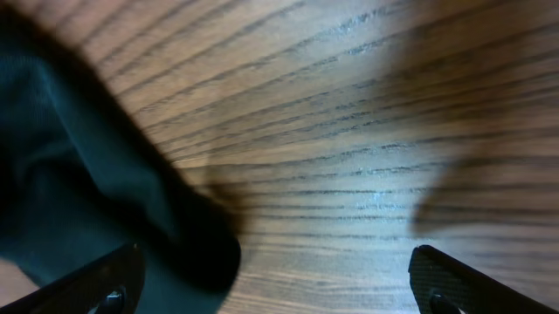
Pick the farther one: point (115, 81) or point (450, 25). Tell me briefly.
The more distant is point (115, 81).
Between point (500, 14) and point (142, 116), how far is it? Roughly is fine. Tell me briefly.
About 130 mm.
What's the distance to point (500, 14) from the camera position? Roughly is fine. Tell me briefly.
The camera is 70 mm from point (500, 14).
